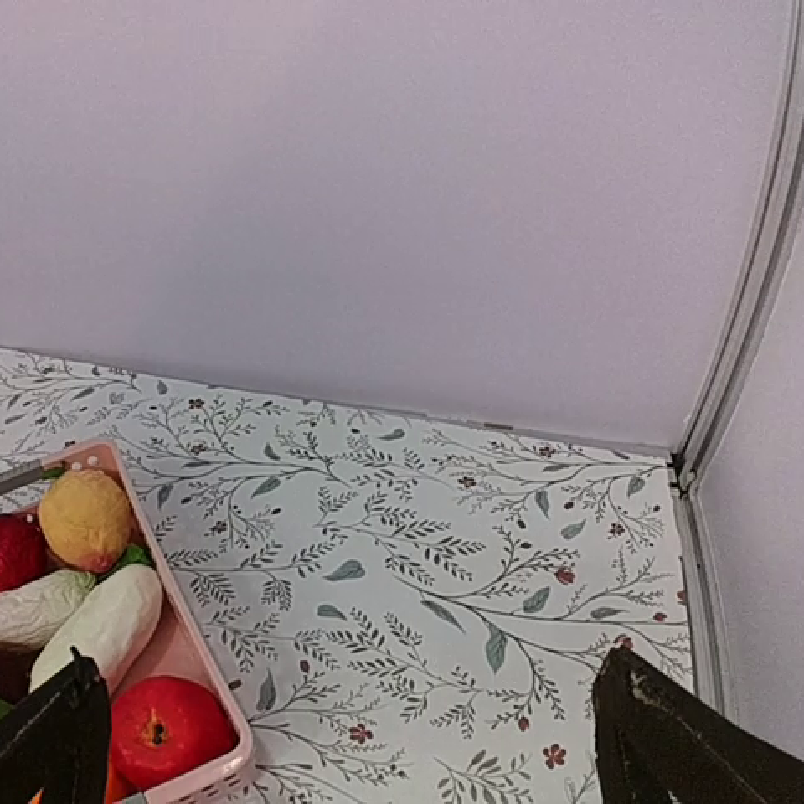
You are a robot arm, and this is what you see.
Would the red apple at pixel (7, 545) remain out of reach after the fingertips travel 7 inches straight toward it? Yes
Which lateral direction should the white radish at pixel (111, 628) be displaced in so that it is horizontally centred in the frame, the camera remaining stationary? Right
